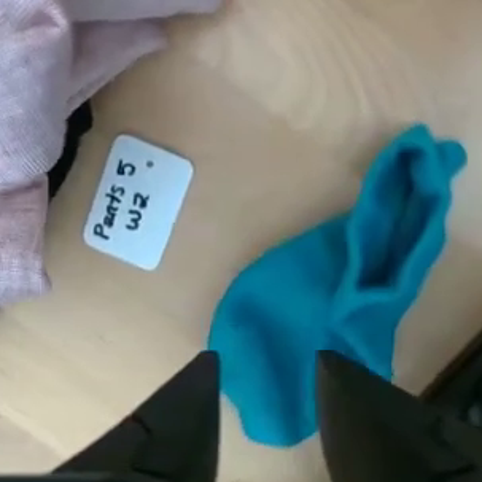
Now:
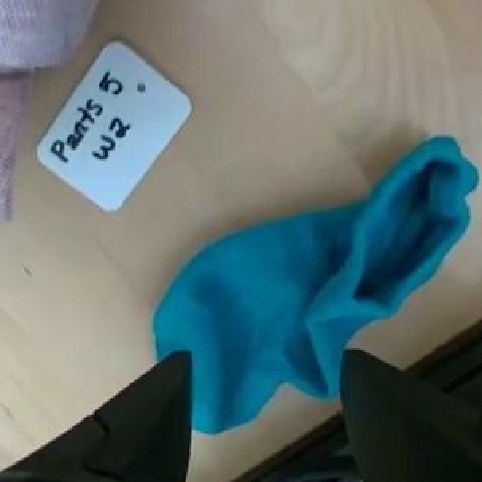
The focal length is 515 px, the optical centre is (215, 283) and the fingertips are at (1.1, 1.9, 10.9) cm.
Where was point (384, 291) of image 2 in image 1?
[391, 276]
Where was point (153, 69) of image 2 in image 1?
[155, 146]
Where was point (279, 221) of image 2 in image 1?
[292, 240]
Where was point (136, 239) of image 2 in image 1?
[178, 287]
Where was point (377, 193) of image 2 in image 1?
[362, 192]
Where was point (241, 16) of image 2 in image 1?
[213, 83]
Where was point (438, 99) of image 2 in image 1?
[408, 95]
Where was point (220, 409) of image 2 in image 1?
[287, 423]
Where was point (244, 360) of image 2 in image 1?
[295, 370]
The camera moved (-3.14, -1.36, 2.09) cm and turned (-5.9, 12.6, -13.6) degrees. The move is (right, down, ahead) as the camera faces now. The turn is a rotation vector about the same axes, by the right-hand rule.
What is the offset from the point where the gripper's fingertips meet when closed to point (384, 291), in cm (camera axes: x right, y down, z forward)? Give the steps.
Same point in image 1: (391, 276)
Lens distortion: small
Corrected for the turn = (391, 276) rotated by (5.9, -12.6, 13.6) degrees = (276, 251)
Shift in x = 276 − 384 = -108 px
Pixels from centre = 276 − 215 = 61 px
Depth = (focal length × move right − pixels from centre × move ahead) ÷ shift = (515 × (-3.14) − 61 × 2.09) ÷ (-108) = (-1617.1 − 127.49) ÷ (-108) = -1744.59 ÷ (-108) = 16.2 cm
Right of the camera = (x − centre x) × depth ÷ focal length = (384 − 215) × 16.2 ÷ 515 = 5.3 cm
Down from the camera = (y − centre y) × depth ÷ focal length = (291 − 283) × 16.2 ÷ 515 = 0.3 cm
Offset = (right, down, depth) − fingertips = (5.3, 0.3, 16.2) − (1.1, 1.9, 10.9) = (4.2, -1.6, 5.3) cm
Between the fingers? no
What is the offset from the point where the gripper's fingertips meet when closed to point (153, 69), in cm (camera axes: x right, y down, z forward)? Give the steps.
Same point in image 1: (155, 146)
Lens distortion: small
Corrected for the turn = (155, 146) rotated by (5.9, -12.6, 13.6) degrees = (76, 55)
Shift in x = 76 − 153 = -77 px
Pixels from centre = 76 − 215 = -139 px
Depth = (focal length × move right − pixels from centre × move ahead) ÷ shift = (515 × (-3.14) − (-139) × 2.09) ÷ (-77) = (-1617.1 − (-290.51)) ÷ (-77) = -1326.59 ÷ (-77) = 17.2 cm
Right of the camera = (x − centre x) × depth ÷ focal length = (153 − 215) × 17.2 ÷ 515 = -2.1 cm
Down from the camera = (y − centre y) × depth ÷ focal length = (69 − 283) × 17.2 ÷ 515 = -7.1 cm
Offset = (right, down, depth) − fingertips = (-2.1, -7.1, 17.2) − (1.1, 1.9, 10.9) = (-3.2, -9.0, 6.3) cm
Between the fingers? no
